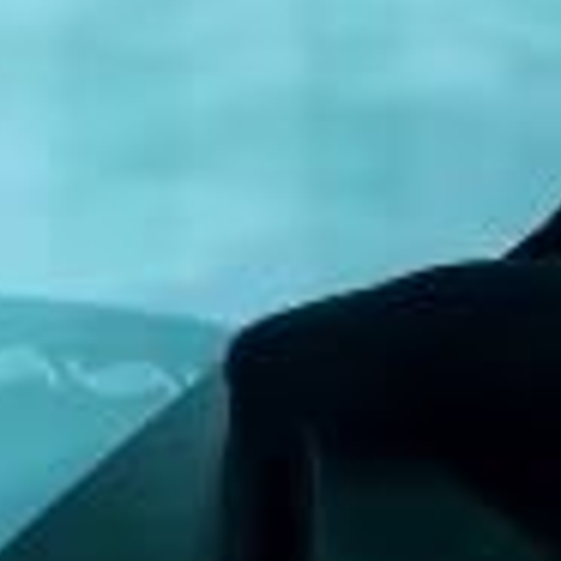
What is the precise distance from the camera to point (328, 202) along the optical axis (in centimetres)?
43.8

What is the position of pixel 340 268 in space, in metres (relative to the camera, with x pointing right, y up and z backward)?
(0.018, 0.004, -0.434)

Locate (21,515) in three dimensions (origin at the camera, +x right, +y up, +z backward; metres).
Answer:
(-0.066, -0.059, -0.372)

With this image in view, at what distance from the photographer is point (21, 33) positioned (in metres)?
0.41

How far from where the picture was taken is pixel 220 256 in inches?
16.40

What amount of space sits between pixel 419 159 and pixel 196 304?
9.4 centimetres

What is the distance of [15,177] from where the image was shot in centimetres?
39.5

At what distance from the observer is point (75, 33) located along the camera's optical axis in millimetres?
414

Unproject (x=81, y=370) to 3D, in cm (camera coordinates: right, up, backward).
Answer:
(-5.3, -2.4, -38.9)

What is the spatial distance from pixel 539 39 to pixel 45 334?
0.683ft

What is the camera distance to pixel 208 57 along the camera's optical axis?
43.2 cm

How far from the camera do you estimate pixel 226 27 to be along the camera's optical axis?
1.435 ft

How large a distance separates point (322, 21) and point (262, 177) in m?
0.06

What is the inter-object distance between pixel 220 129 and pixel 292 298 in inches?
2.14

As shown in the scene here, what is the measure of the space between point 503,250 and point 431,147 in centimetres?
4.0

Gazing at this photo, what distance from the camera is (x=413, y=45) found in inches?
18.40

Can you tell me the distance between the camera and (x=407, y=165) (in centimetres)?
45.4

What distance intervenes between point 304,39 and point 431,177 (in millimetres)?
59
